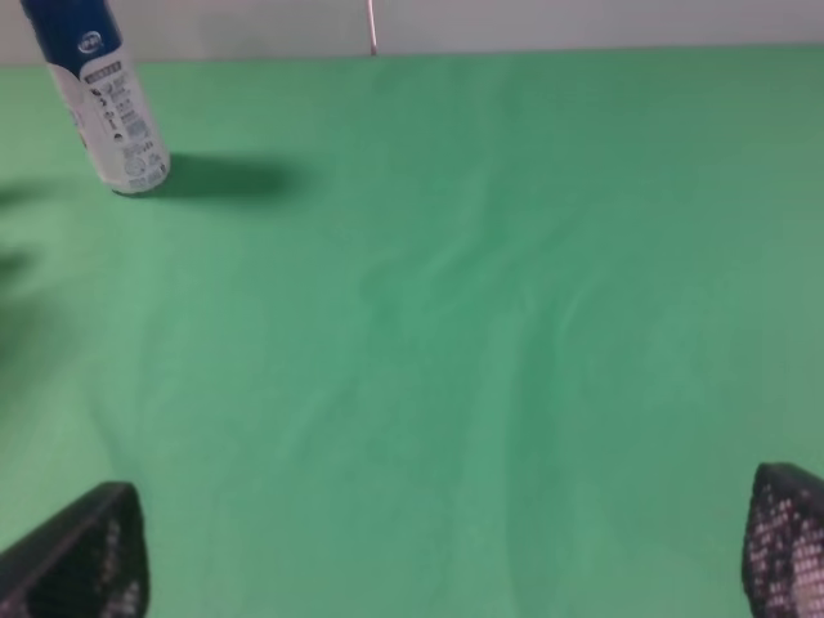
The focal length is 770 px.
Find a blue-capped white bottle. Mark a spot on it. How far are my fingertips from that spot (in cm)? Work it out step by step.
Where the fingertips would meet: at (440, 513), depth ~ 12.0 cm
Blue-capped white bottle: at (79, 35), depth ~ 45.7 cm
Forward = object depth - fingertip depth = 45.7 - 12.0 = 33.7 cm
Right of the fingertips ~ -19.7 cm
Down from the fingertips ~ -19.3 cm
Distance = sqrt(forward**2 + right**2 + down**2) = sqrt(33.7**2 + (-19.7)**2 + (-19.3)**2) = 43.5 cm
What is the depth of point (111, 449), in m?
0.412
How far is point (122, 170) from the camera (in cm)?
52.8
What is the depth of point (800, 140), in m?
0.555
